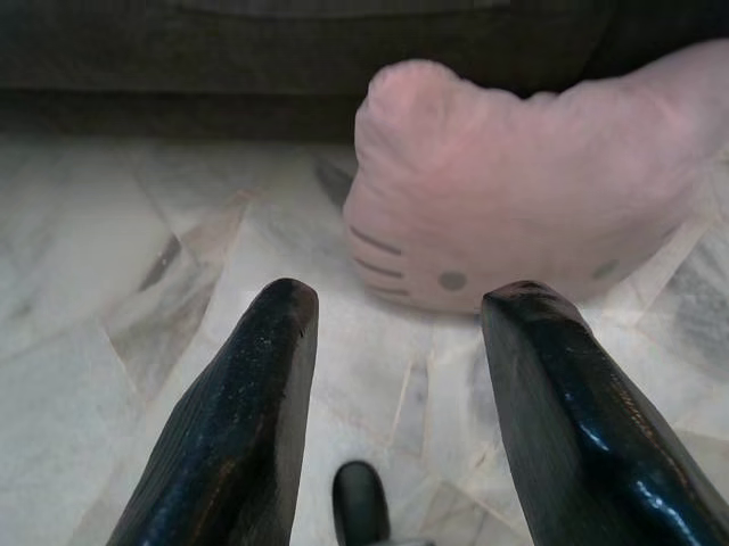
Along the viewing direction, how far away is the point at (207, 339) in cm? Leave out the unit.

69

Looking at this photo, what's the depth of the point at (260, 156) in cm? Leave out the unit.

82

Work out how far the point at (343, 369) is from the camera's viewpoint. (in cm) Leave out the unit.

66

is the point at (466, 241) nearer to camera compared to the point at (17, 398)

yes

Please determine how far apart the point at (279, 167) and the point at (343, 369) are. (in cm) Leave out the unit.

37

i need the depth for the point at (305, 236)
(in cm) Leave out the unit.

75

